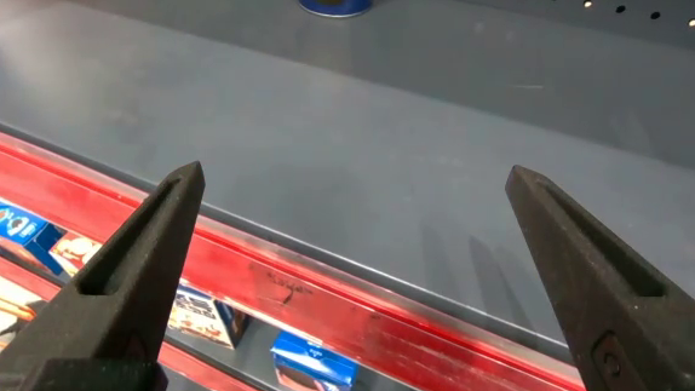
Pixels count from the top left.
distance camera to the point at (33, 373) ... 2.3 inches
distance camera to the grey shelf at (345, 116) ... 8.8 inches
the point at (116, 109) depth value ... 8.7 inches
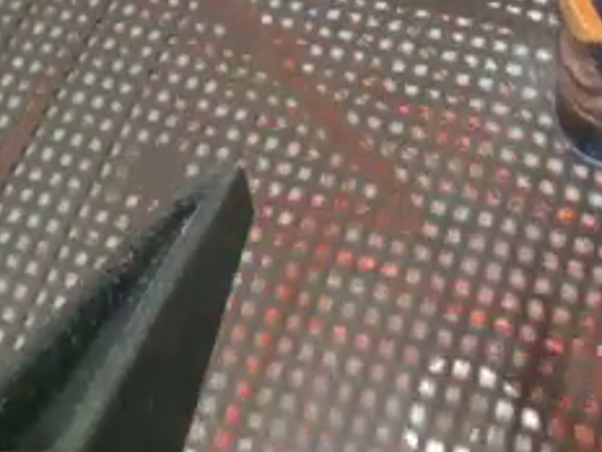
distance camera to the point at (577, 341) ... 12.8 inches
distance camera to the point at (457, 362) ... 13.3 inches
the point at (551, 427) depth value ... 12.4 inches
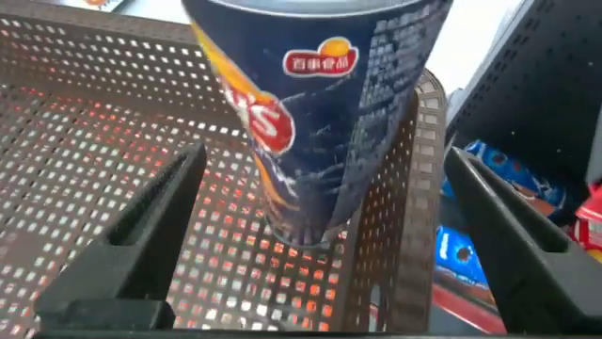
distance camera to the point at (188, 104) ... 11.0 inches
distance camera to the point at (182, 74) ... 10.0 inches
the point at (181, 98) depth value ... 10.8 inches
